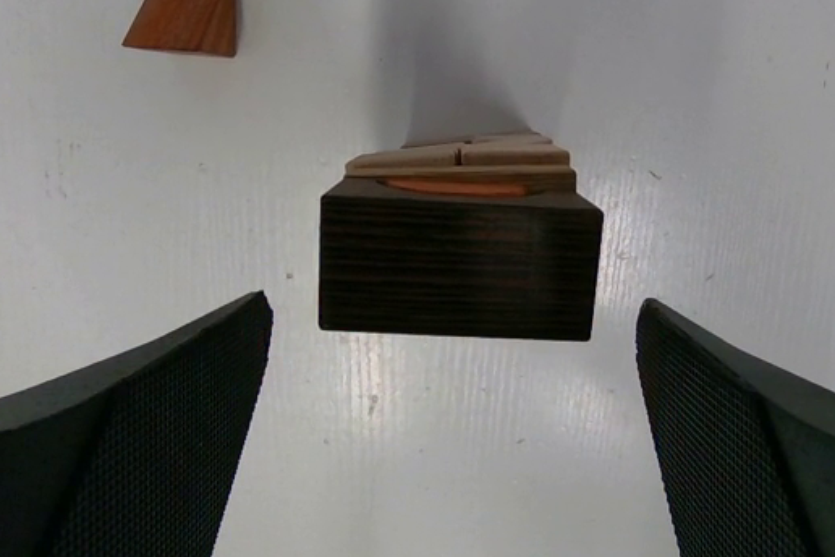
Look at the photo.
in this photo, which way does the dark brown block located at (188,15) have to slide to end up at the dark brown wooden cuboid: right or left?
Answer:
right
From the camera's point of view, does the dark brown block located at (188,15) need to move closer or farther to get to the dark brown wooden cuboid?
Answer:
closer
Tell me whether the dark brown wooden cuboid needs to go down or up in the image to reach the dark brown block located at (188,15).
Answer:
up
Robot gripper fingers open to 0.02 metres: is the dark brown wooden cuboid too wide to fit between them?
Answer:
yes
